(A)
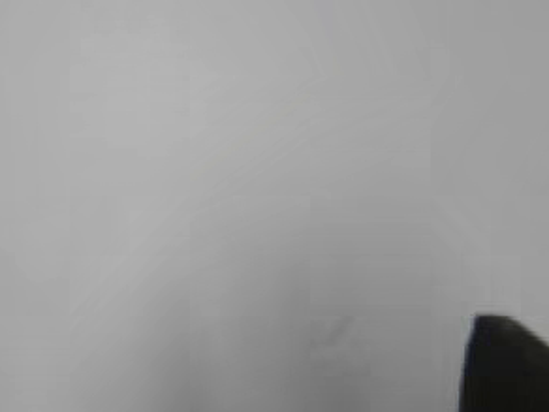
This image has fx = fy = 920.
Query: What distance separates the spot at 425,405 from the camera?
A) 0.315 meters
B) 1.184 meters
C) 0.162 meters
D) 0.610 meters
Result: A
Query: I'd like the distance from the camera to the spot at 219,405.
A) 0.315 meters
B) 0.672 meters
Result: A
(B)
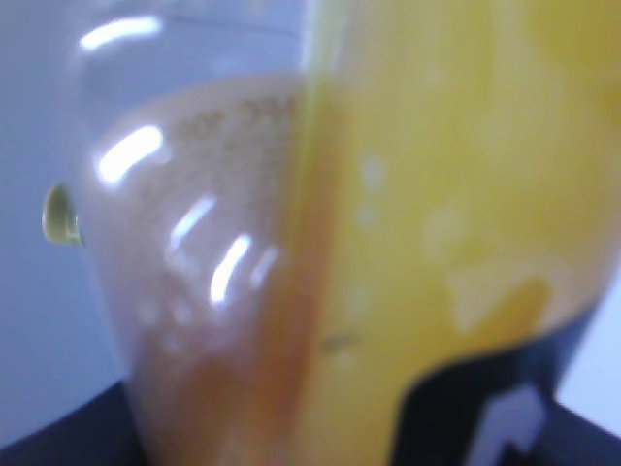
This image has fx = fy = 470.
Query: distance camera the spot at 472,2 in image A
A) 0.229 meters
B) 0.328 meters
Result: B
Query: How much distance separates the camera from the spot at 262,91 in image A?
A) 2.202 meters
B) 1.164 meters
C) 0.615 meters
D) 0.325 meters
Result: D
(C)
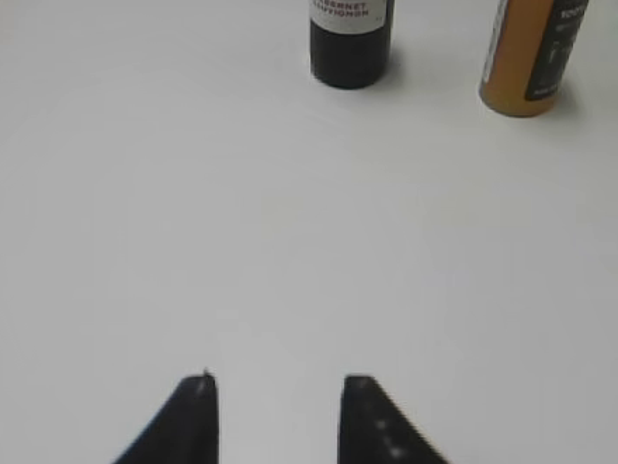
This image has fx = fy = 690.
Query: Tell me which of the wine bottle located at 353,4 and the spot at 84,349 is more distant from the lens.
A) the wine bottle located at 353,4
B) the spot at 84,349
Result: A
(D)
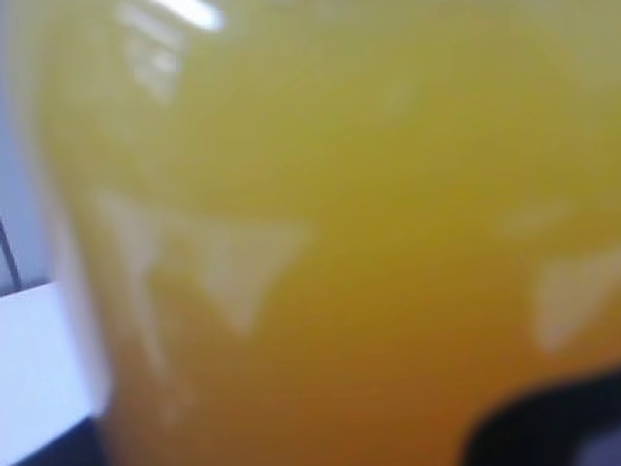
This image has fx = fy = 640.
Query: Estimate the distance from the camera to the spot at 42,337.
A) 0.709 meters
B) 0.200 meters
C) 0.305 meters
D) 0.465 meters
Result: C
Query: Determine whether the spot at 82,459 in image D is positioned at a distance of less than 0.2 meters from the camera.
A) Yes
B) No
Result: A
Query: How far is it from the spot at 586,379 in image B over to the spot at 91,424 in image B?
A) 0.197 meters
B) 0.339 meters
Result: A
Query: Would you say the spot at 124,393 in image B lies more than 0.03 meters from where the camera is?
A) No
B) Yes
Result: B
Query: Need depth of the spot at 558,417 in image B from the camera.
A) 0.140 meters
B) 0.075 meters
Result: B
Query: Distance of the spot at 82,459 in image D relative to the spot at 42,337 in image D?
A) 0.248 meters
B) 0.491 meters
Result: A
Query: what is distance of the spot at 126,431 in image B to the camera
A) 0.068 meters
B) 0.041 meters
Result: A
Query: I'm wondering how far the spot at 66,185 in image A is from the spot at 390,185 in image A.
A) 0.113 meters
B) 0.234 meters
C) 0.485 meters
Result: A
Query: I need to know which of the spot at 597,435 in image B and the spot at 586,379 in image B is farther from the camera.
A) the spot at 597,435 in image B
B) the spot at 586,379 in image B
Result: B
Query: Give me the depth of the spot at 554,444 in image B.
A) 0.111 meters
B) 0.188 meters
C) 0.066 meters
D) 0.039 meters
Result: C
